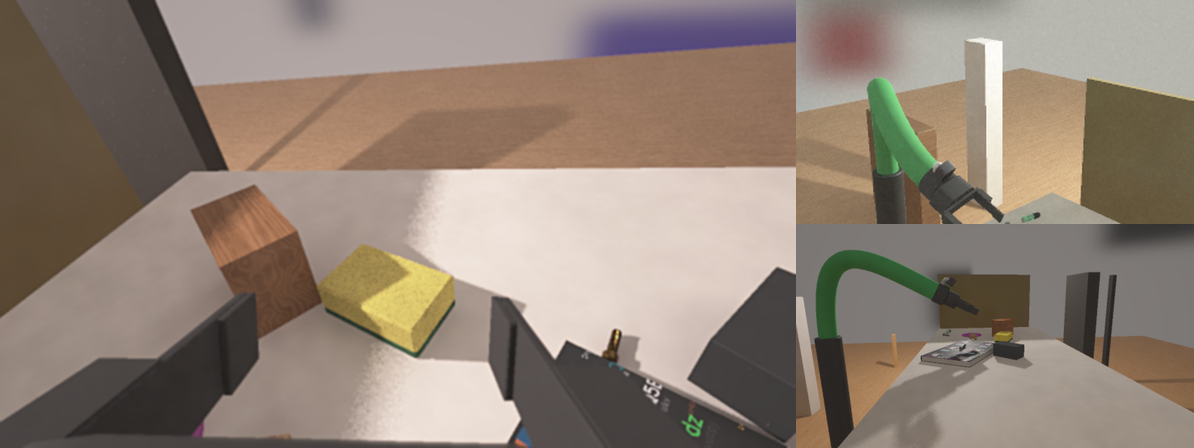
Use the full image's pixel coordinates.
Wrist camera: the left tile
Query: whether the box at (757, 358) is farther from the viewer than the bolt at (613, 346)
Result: no
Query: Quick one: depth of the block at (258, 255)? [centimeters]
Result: 25.4 cm
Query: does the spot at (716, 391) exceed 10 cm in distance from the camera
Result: yes
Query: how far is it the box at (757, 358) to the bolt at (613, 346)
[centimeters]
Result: 6.6 cm
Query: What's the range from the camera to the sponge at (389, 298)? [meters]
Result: 0.260 m
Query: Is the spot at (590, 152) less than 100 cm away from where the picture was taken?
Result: no
